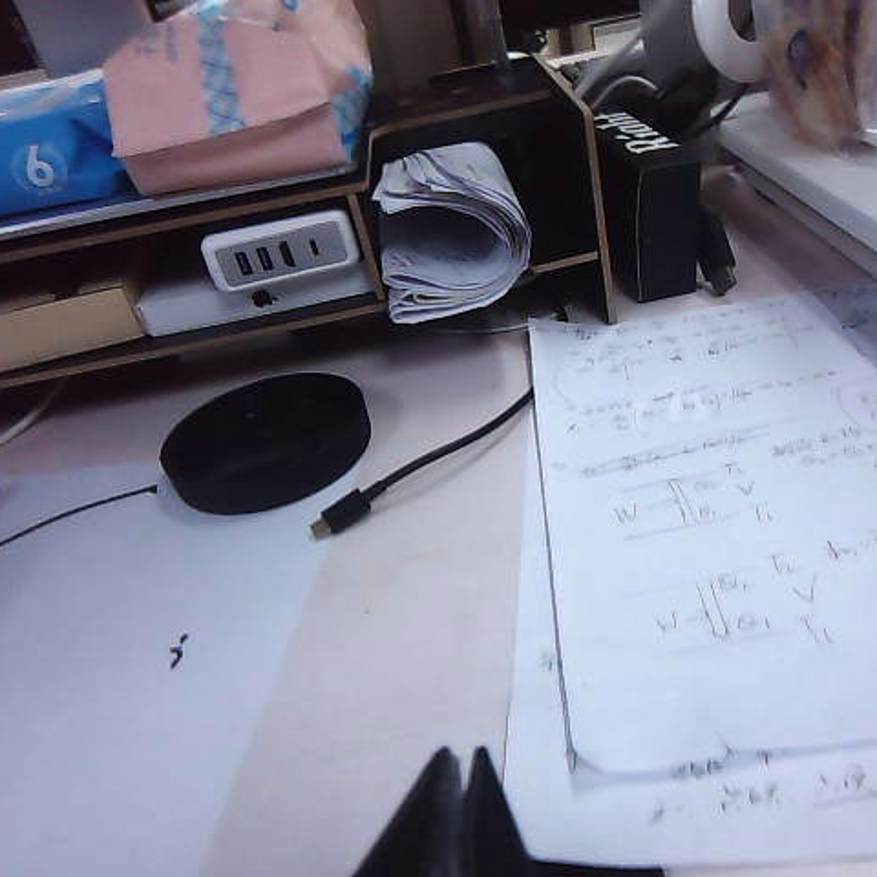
**Lateral shift needed to align the end effector with the handwritten sheet at <824, 539>?**
Right 4.2 in.

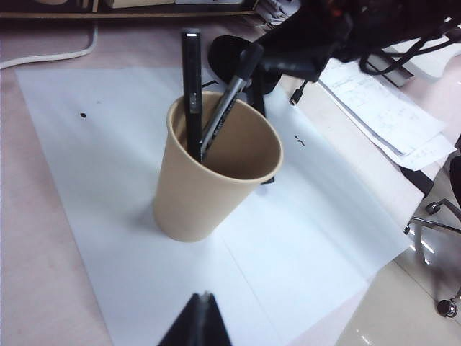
**Lateral shift needed to align the end effector with the cup at <196, 196>?**
Left 0.6 in.

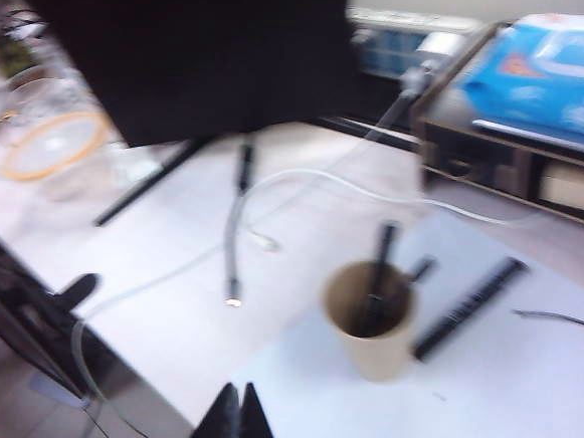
**Lateral shift needed to align the end effector with the cup at <381, 356>?**
Right 3.1 in.

